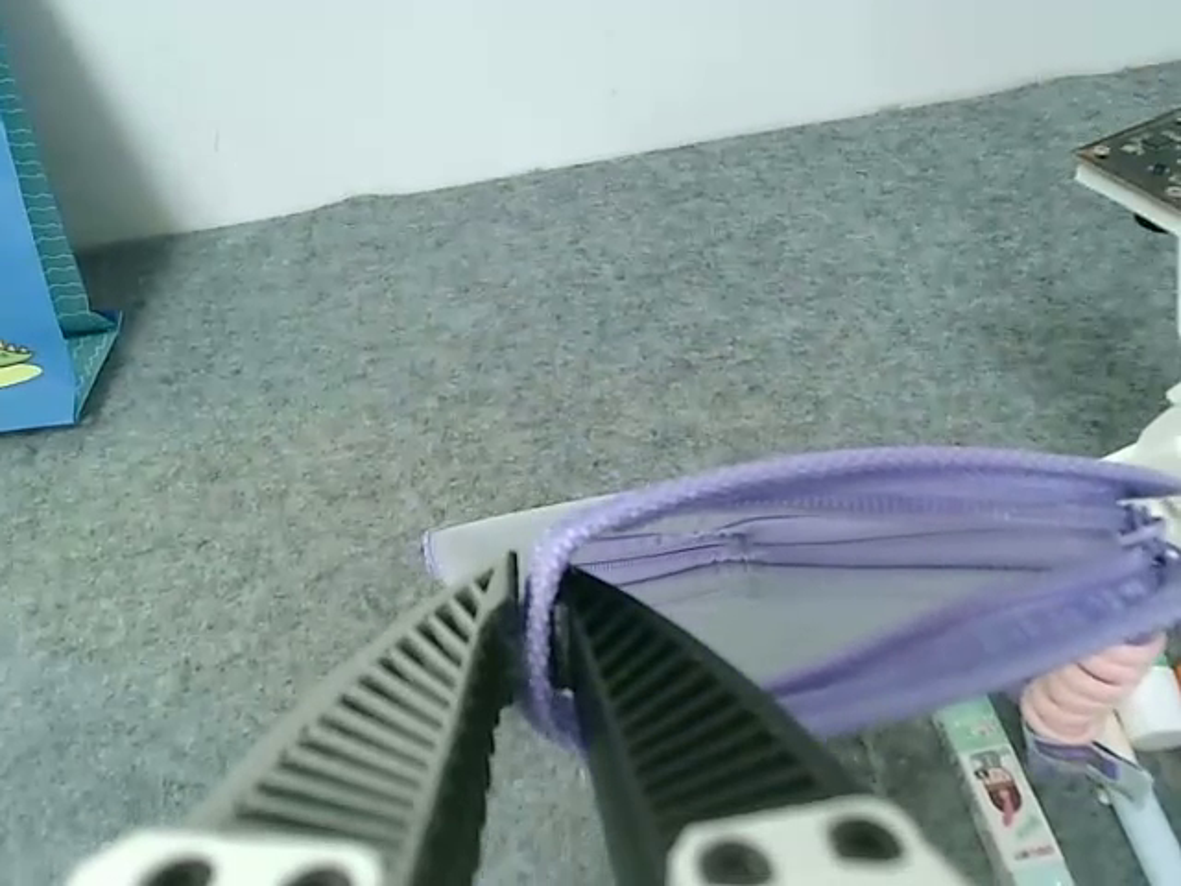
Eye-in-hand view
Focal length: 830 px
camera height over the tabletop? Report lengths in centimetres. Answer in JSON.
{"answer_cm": 29.1}

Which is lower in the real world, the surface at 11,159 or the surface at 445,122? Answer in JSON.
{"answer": "surface at 445,122"}

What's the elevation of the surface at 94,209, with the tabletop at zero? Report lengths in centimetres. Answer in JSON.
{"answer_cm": 2.1}

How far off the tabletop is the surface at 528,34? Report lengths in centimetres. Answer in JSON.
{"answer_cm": 7.5}

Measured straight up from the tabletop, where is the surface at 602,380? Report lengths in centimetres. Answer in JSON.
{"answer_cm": 0.0}

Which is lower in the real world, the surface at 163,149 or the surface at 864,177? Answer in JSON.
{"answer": "surface at 864,177"}

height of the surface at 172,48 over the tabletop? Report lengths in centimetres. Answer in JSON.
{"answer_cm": 9.9}

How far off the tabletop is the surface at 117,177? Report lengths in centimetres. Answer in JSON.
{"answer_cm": 3.8}

